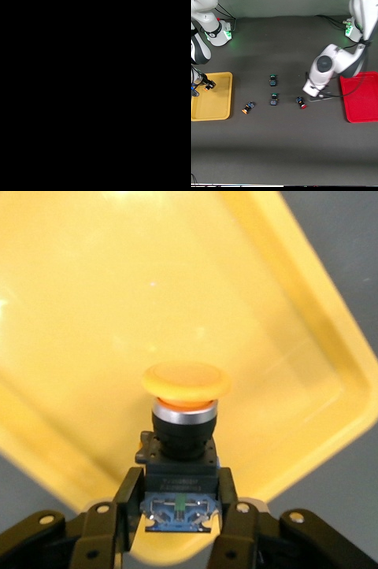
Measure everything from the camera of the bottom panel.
Input: Say which is more distant from the camera: the yellow-capped button near 184,419 or the spot at 355,541.
a. the spot at 355,541
b. the yellow-capped button near 184,419
Output: a
Input: Need to know how much deeper the spot at 367,525 is than the tray near 97,309.
a. 3 cm
b. 10 cm
c. 5 cm
d. 7 cm
Output: b
Input: The spot at 278,553 is how far from the camera?
a. 15 cm
b. 22 cm
c. 10 cm
Output: c
Input: Guess how far the spot at 210,391 is from the lens.
a. 25 cm
b. 13 cm
c. 48 cm
Output: b
